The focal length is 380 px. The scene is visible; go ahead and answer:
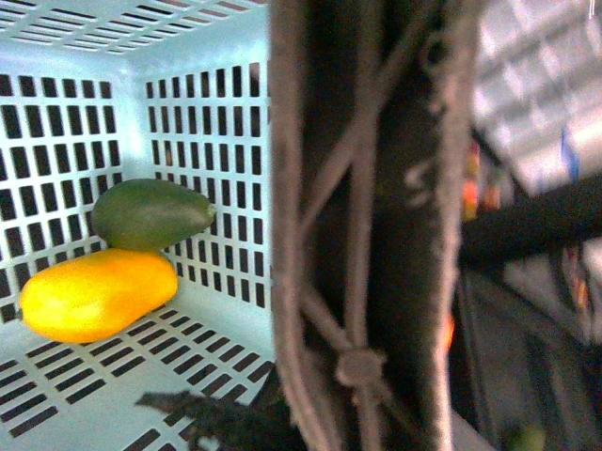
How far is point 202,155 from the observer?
0.945ft

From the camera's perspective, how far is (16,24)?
0.668ft

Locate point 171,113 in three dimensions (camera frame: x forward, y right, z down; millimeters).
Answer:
(285, -98, -90)

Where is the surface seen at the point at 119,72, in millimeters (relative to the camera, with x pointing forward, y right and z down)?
(295, -143, -125)

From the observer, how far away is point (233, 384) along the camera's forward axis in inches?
9.94

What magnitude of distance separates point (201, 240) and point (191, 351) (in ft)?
0.295

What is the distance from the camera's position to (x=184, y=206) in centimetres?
28.3

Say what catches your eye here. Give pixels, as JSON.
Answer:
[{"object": "brownish handles", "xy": [376, 235]}]

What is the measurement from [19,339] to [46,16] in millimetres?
222

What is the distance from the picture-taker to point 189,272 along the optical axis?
0.331 meters

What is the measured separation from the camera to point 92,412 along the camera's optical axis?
0.229m

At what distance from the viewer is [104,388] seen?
0.248 m

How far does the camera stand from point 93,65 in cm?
28.0

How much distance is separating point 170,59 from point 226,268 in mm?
164
